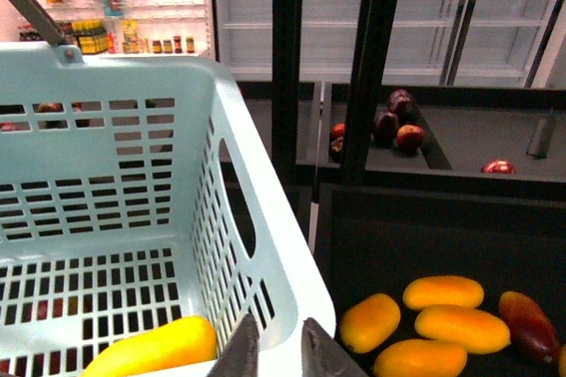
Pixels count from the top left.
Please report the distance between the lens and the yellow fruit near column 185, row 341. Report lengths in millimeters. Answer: Approximately 313 millimeters.
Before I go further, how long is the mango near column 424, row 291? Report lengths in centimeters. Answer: Around 12.0 centimeters, longest side.
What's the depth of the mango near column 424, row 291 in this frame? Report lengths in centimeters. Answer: The depth is 61.5 centimeters.
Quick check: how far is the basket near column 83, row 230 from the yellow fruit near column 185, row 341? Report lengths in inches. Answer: About 7.1 inches apart.
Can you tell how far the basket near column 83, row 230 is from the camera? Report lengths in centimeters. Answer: Roughly 41.1 centimeters.
